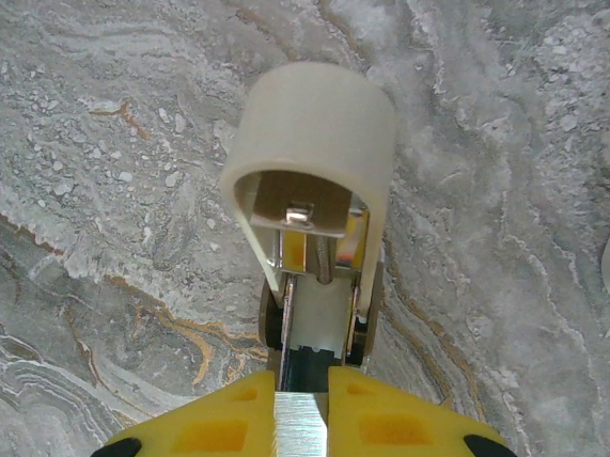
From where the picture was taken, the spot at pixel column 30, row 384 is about 13.5 centimeters away.
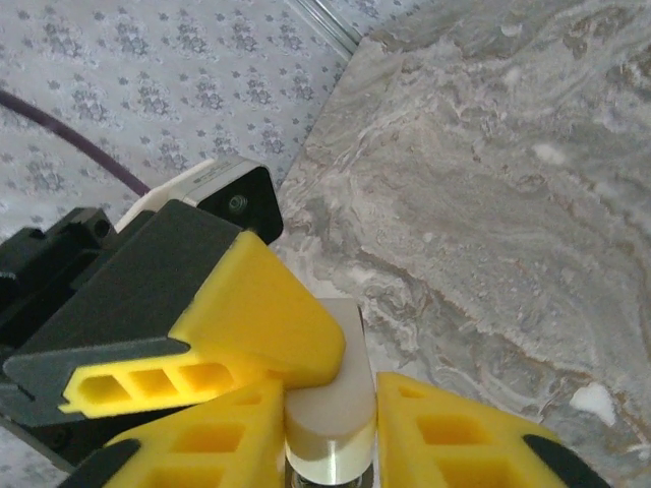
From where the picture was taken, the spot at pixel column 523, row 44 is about 37.6 centimeters away.
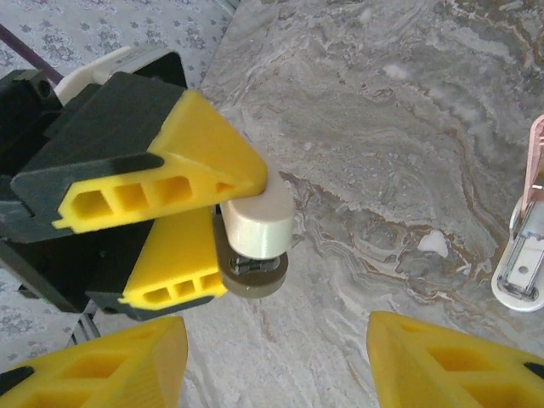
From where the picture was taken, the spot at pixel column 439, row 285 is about 22.6 centimeters away.
